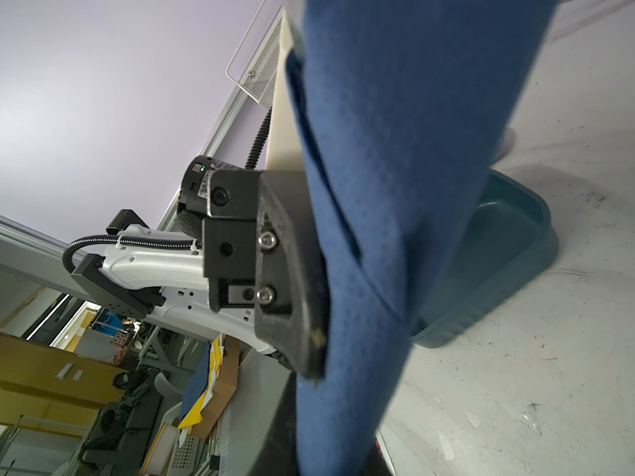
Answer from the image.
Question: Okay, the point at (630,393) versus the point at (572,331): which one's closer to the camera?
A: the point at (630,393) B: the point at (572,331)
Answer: A

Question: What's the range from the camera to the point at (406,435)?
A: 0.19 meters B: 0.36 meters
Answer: B

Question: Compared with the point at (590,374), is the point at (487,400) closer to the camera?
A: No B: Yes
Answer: A

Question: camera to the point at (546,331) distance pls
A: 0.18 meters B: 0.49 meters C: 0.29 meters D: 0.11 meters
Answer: C

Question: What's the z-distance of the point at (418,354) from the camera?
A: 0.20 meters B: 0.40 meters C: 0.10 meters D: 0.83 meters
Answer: B

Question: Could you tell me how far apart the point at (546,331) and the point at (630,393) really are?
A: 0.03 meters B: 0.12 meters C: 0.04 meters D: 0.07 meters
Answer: D

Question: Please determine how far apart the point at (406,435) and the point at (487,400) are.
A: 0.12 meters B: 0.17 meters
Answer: A

